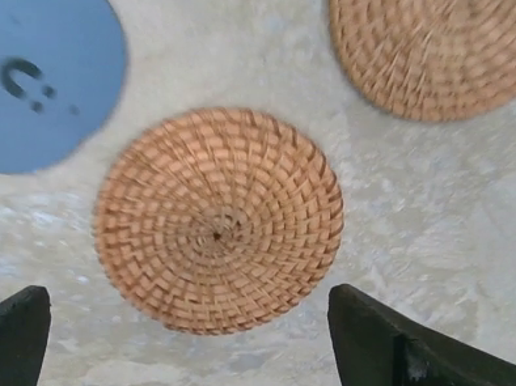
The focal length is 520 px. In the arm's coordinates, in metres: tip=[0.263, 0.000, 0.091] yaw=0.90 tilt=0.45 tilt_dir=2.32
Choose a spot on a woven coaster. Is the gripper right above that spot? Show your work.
Woven coaster: pixel (219, 219)
Going straight down, the gripper lands at: (177, 201)
Offset right in the image ≈ 0.018 m
Offset up in the image ≈ -0.009 m
Image right, in the arm's axes = (cos(yaw), sin(yaw)) = (cos(0.90), sin(0.90)) = (0.622, 0.783)
Image up, in the arm's axes = (-sin(yaw), cos(yaw)) = (-0.783, 0.622)
Move = offset right * image right + offset up * image up = 0.018 * (0.622, 0.783) + (-0.009) * (-0.783, 0.622) = (0.018, 0.008) m
Target = tip + move = (0.263, 0.000) + (0.018, 0.008) = (0.281, 0.008) m
Length of the move = sqrt(0.018^2 + 0.008^2) = 0.01970 m
Lined up (within 0.02 m)? 0.01970 < 0.02, so yes
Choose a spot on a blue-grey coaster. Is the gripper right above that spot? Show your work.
Blue-grey coaster: pixel (1, 52)
Going straight down, the gripper lands at: (177, 201)
Offset right in the image ≈ -0.063 m
Offset up in the image ≈ 0.061 m
Image right, in the arm's axes = (cos(yaw), sin(yaw)) = (cos(0.90), sin(0.90)) = (0.622, 0.783)
Image up, in the arm's axes = (-sin(yaw), cos(yaw)) = (-0.783, 0.622)
Move = offset right * image right + offset up * image up = -0.063 * (0.622, 0.783) + 0.061 * (-0.783, 0.622) = (-0.087, -0.011) m
Target = tip + move = (0.263, 0.000) + (-0.087, -0.011) = (0.176, -0.011) m
Length of the move = sqrt((-0.087)^2 + (-0.011)^2) = 0.088 m
Lined up (within 0.02 m)? 0.088 >= 0.02, so no
